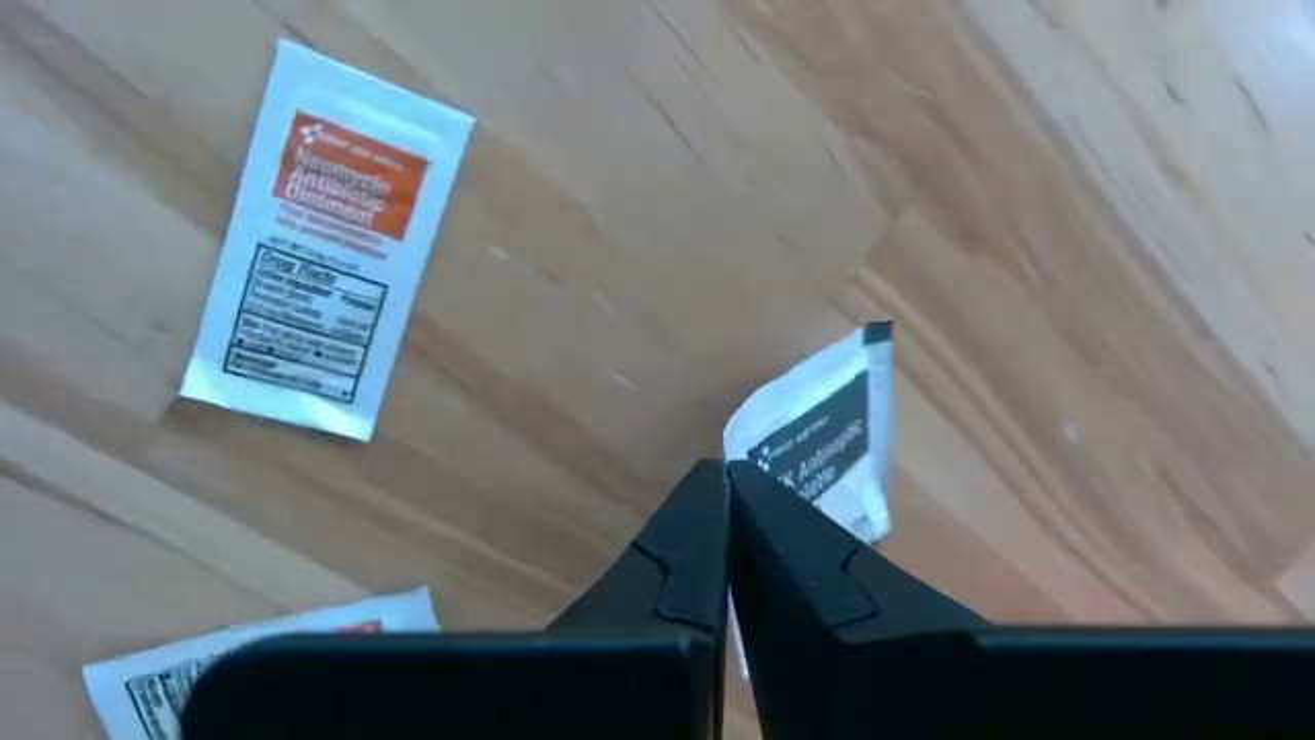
The white packet located at (358, 144) is how far from the camera? Round it.
12 cm
Work out how long the white packet located at (358, 144) is. Round it.
7 cm
